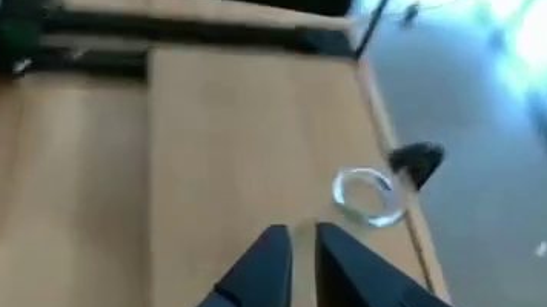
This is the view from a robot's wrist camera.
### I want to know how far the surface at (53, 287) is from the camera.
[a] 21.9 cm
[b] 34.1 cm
b

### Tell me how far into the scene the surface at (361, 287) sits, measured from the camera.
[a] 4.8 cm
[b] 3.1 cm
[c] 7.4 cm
c

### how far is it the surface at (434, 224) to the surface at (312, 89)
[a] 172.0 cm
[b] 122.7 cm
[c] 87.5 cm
b

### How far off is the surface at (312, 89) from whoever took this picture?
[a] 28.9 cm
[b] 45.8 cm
b

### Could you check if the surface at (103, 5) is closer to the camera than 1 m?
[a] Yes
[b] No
a

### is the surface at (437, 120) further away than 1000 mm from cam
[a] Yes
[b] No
a

